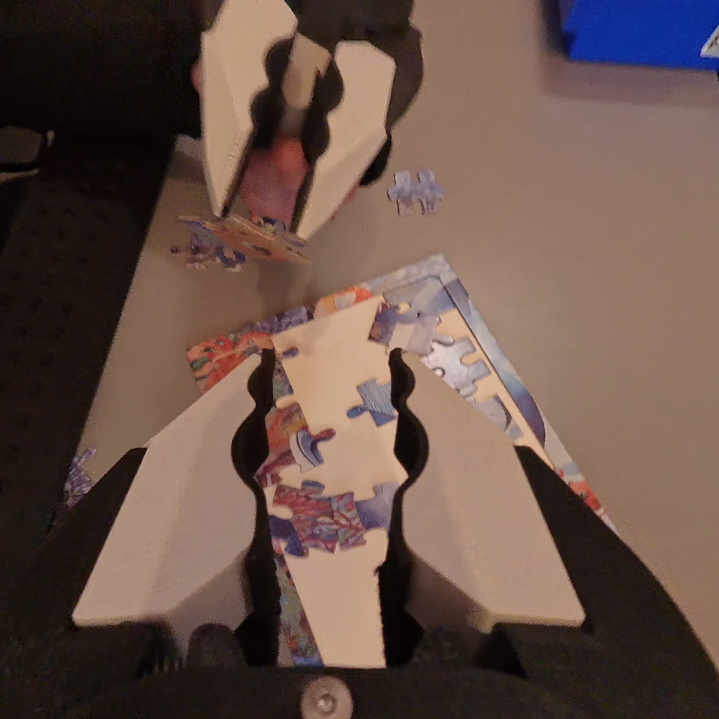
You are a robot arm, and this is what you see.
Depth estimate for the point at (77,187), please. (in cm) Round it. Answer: 36 centimetres.
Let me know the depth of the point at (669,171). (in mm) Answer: 424 millimetres.
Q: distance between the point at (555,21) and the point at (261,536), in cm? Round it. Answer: 61 centimetres.
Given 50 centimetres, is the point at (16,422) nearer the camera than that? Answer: Yes.
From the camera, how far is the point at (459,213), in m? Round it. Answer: 0.39 metres.
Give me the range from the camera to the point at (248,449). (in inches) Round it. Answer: 4 inches.
